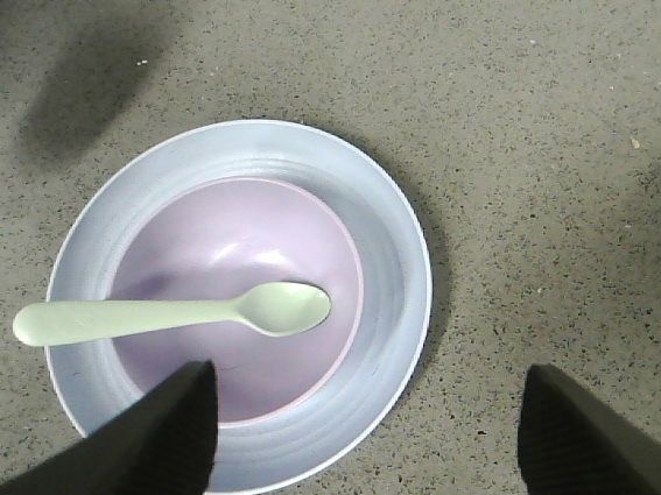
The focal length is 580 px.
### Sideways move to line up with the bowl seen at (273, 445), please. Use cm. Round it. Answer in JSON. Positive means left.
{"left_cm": 5}

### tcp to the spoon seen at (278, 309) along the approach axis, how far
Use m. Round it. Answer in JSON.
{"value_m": 0.20}

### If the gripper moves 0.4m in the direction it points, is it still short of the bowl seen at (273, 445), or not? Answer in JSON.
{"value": false}

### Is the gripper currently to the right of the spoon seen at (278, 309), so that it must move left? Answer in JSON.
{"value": true}

